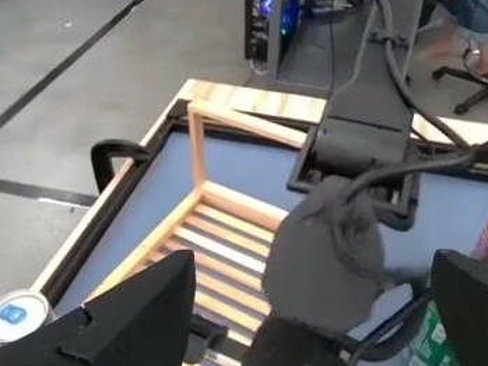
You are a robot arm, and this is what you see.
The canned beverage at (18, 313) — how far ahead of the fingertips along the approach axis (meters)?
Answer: 0.230 meters
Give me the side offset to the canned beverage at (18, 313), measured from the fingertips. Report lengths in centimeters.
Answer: 22.9 centimeters to the left
